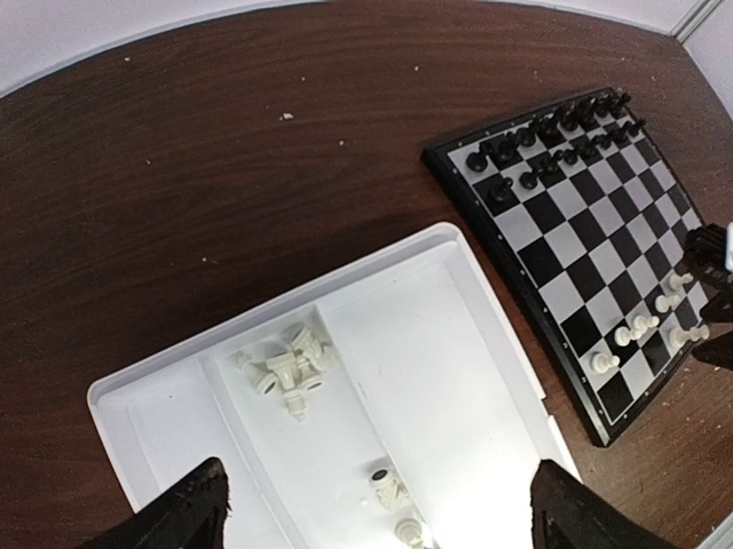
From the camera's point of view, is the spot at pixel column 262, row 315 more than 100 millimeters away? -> Yes.
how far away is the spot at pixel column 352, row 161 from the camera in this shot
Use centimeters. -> 30.1 centimeters.
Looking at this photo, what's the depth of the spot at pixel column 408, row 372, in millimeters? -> 259 millimeters.
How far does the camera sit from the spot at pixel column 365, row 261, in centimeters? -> 23.7 centimeters.
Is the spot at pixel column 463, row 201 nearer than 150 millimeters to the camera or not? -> No.
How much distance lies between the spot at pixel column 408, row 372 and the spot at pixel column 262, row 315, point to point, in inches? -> 4.2 inches.
